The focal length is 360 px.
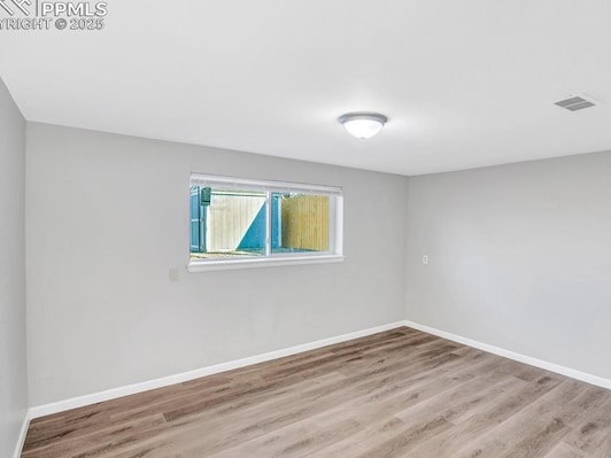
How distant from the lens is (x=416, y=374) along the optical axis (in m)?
3.58

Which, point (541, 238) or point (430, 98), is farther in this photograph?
point (541, 238)

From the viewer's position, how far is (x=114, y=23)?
1.44 m

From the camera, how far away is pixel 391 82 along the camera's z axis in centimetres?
188

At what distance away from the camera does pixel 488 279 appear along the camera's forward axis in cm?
423

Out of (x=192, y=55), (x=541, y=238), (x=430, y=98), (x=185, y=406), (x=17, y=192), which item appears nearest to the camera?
(x=192, y=55)

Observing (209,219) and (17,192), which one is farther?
(209,219)

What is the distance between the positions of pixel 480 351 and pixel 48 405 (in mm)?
4271

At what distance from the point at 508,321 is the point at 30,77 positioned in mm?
4669

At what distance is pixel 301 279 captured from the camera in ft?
13.9

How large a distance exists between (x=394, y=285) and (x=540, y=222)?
2.07 metres

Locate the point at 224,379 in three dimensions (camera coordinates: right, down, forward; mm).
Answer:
(-768, 1446, 3524)

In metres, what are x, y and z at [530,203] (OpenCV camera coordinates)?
(2.48, -0.28, 3.84)

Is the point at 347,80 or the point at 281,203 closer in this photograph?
the point at 347,80

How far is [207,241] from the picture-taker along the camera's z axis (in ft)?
12.5

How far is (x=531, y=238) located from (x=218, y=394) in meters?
3.56

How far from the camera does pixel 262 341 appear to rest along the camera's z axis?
3.95m

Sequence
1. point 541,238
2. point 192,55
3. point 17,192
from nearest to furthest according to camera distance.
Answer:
point 192,55
point 17,192
point 541,238

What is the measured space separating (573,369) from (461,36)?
12.0 feet

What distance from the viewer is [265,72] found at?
6.05 feet

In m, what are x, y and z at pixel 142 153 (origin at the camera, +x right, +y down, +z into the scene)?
(-1.40, -0.66, 3.28)

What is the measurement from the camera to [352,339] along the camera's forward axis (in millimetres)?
4662

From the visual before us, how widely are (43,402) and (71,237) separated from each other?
4.19ft
